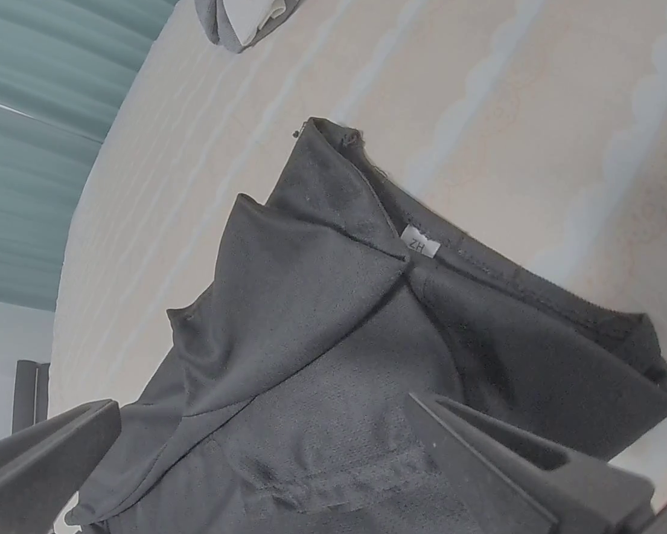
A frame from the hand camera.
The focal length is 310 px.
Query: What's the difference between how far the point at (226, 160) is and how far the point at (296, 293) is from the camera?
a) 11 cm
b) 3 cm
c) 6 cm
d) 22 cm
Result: a
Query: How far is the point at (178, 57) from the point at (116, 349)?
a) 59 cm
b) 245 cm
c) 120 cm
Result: a
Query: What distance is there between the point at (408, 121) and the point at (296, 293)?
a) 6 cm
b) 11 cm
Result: b
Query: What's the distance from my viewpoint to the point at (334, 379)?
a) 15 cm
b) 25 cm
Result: a
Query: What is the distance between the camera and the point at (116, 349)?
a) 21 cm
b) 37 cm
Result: b
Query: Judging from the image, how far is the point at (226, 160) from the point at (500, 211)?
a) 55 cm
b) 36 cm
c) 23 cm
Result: c
